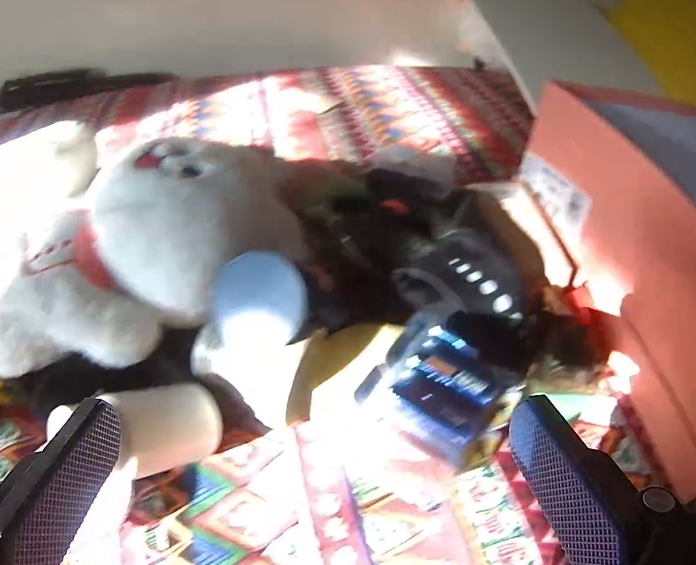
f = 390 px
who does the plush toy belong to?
can't tell from the photo
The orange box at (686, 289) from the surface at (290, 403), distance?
22.1 cm
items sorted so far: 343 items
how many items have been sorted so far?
343 items have been sorted so far.
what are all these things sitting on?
they're on a colourful cloth with a geometric pattern.
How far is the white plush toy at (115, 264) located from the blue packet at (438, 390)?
17.5 cm
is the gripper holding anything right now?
no, its jaws are open and nothing is held between them.
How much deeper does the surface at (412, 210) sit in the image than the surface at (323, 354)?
7.3 cm
